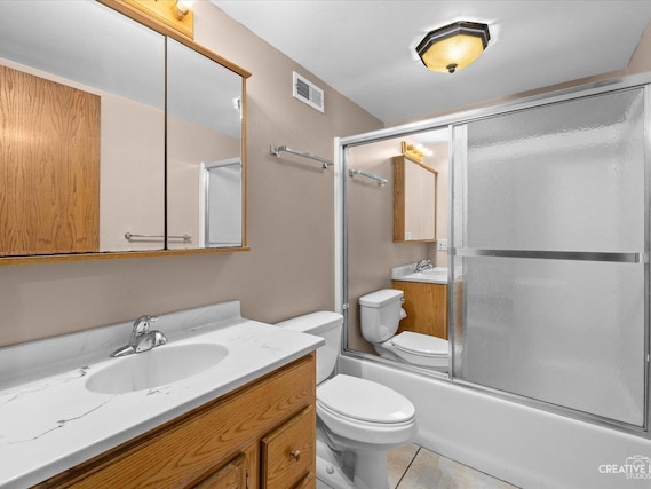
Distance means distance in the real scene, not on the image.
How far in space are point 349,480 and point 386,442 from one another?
15.9 inches

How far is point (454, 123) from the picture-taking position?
5.64ft

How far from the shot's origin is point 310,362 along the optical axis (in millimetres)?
1113

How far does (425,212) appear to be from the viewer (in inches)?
104

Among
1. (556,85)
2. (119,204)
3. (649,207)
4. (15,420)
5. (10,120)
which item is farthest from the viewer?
(556,85)

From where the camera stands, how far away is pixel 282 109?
176 centimetres

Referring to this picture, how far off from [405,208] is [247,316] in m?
1.62

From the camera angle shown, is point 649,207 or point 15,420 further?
point 649,207

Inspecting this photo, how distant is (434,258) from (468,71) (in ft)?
4.44

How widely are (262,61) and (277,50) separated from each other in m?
0.16

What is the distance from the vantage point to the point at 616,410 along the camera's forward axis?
4.55ft

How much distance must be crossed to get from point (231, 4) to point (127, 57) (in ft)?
2.02

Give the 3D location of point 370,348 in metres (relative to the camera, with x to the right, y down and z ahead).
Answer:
(0.34, 0.80, 2.36)

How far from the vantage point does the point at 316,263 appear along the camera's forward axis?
204 cm

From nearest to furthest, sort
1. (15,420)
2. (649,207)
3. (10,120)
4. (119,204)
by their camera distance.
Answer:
(15,420) → (10,120) → (119,204) → (649,207)

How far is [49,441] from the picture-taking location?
0.57 metres

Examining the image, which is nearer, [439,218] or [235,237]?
[235,237]

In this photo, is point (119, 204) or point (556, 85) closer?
point (119, 204)

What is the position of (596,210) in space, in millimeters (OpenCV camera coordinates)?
(1222, -155, 1401)

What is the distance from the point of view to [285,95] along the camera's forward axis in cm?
179

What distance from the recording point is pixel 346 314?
7.36 ft

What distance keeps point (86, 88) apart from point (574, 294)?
2128 mm

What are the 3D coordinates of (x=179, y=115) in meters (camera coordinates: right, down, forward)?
(-0.59, -0.52, 1.22)
